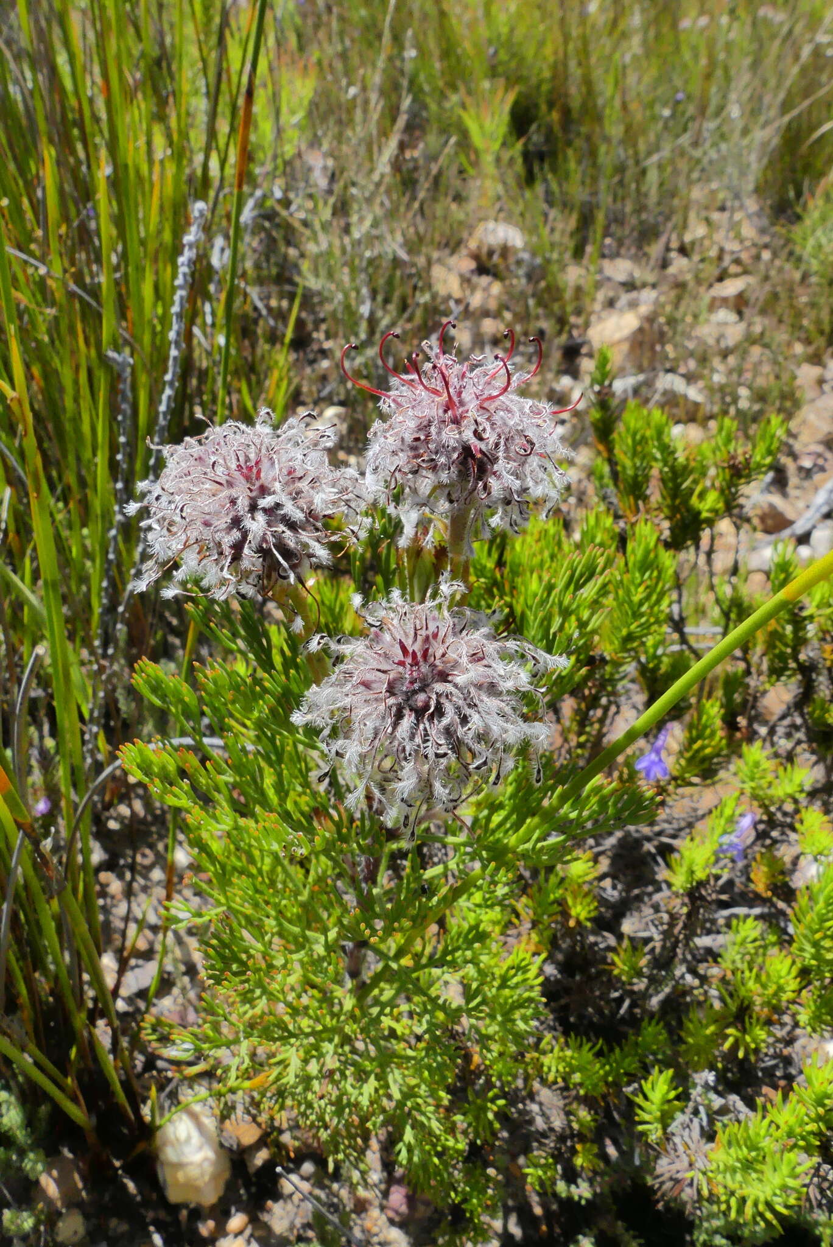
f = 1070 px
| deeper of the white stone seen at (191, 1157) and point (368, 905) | white stone seen at (191, 1157) |
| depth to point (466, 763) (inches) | 8 |
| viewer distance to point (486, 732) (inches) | 8 |
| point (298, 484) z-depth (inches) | 8 |
